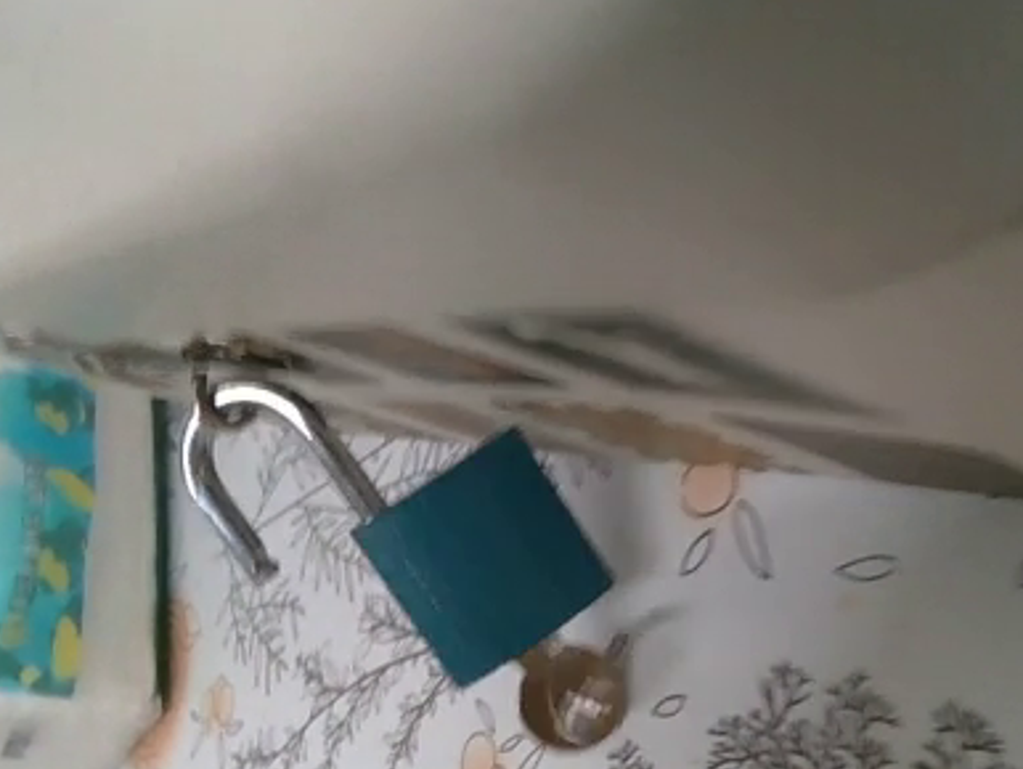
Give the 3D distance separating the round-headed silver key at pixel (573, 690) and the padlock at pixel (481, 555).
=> 3 centimetres
